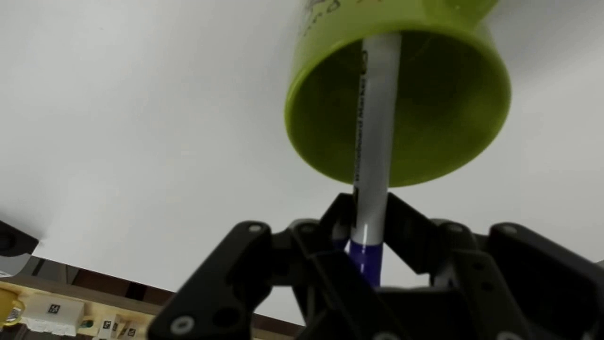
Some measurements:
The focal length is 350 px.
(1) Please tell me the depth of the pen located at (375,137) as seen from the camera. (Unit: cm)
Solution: 14.2 centimetres
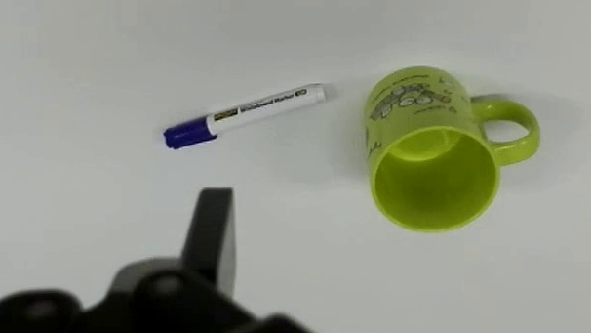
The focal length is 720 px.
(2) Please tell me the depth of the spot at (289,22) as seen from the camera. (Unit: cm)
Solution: 52.3 centimetres
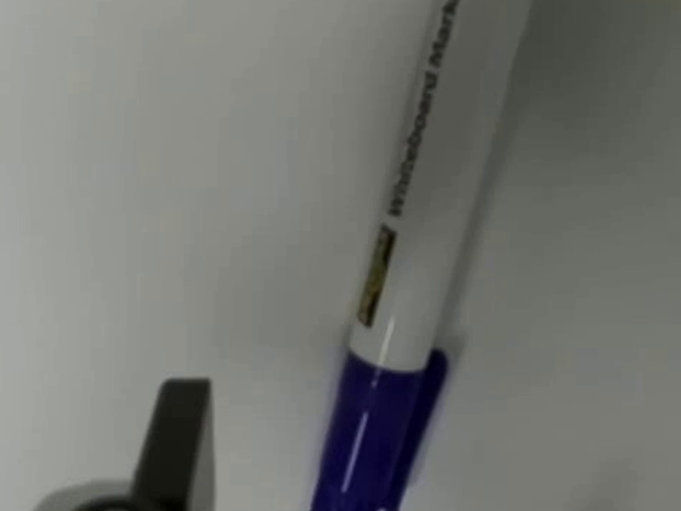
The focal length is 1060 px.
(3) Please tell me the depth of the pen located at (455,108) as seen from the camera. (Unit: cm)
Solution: 18.7 centimetres
